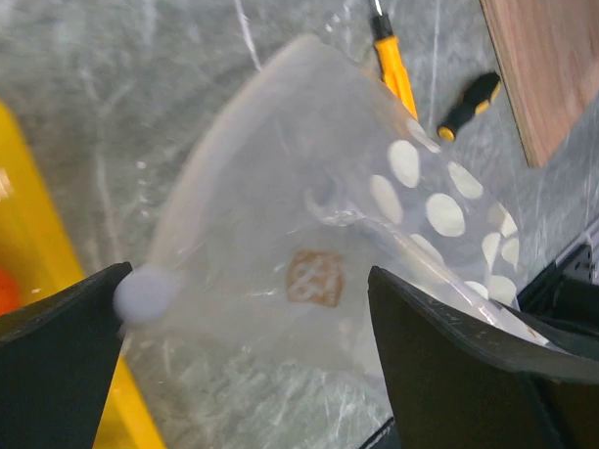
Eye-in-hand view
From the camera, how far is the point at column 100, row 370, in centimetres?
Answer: 11.7
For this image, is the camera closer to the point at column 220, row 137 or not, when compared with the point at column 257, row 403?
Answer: yes
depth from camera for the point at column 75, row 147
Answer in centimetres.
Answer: 22.4
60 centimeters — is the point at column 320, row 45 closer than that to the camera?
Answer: yes
